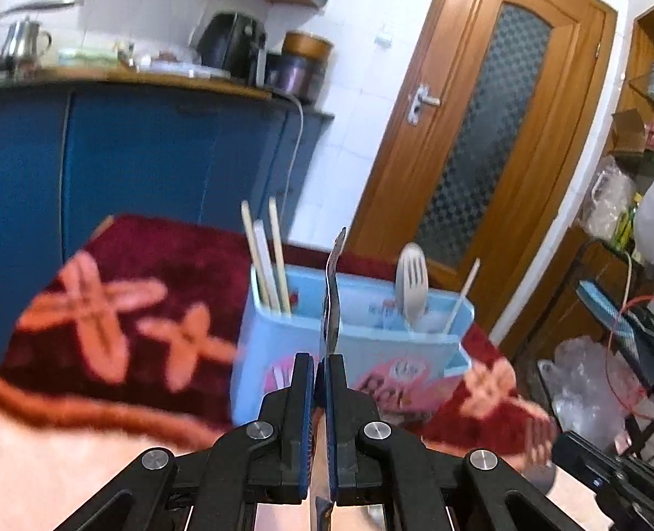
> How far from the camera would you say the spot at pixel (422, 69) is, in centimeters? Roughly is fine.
Close to 121 centimeters.
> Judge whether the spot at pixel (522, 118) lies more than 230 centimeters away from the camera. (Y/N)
N
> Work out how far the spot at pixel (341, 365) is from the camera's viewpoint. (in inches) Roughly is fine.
The spot at pixel (341, 365) sits about 4 inches away.
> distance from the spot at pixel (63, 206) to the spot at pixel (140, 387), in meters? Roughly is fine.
Close to 0.51 meters.
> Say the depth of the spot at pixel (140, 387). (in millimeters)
About 219 millimeters.
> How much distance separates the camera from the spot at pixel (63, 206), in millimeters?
504 millimeters, roughly.
